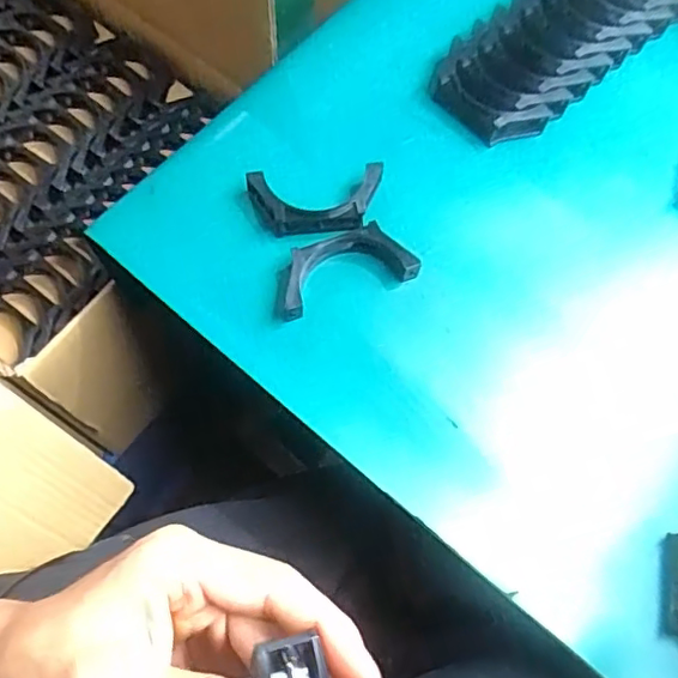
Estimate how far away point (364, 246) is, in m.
0.443
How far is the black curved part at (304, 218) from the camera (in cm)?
46.4
